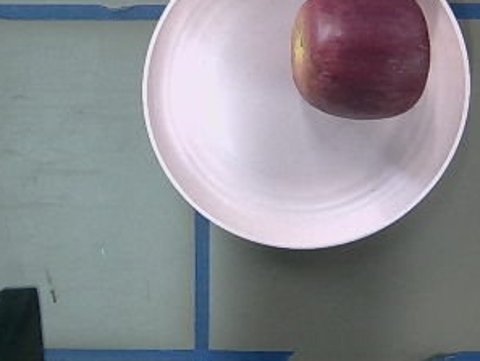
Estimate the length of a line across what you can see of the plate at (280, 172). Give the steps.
True size ≈ 19.6 cm
Opposite edges: (143, 88), (469, 88)
Size in the image = 469 - 143 = 326 px
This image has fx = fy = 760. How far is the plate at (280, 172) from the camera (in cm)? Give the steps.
Distance from the camera = focal length · true size / size in the image = 760 · 19.6 / 326 = 45.7 cm
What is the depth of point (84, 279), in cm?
51.2
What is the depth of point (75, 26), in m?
0.476
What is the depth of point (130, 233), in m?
0.505
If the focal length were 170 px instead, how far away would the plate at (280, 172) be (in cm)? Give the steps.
Distance from the camera = focal length · true size / size in the image = 170 · 19.6 / 326 = 10.2 cm
